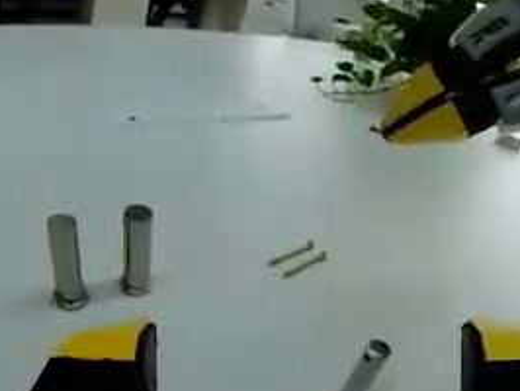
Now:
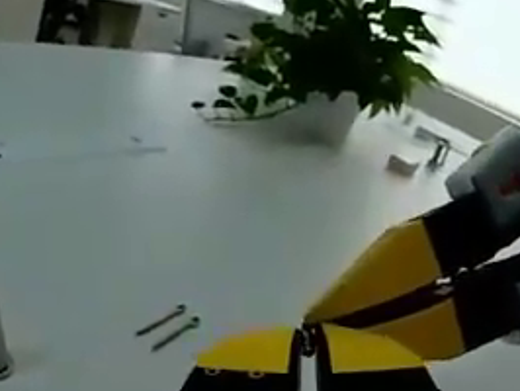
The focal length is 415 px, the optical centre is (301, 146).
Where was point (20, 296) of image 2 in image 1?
[162, 225]
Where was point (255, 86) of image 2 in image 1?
[370, 62]
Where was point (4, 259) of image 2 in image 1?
[144, 199]
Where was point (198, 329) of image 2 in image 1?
[326, 262]
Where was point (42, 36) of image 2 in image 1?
[150, 24]
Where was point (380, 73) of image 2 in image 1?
hidden
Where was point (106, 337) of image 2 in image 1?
[241, 264]
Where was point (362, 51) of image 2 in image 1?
hidden
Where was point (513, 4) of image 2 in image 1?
out of view
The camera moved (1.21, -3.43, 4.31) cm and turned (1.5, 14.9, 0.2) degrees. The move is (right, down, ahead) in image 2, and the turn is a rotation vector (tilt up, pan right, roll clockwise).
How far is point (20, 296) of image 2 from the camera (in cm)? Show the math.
In image 1: (162, 225)
Lens distortion: too large to triangulate
Estimated depth ≈ 24.6 cm
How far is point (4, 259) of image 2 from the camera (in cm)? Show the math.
In image 1: (144, 199)
Lens distortion: too large to triangulate
Estimated depth ≈ 27.0 cm
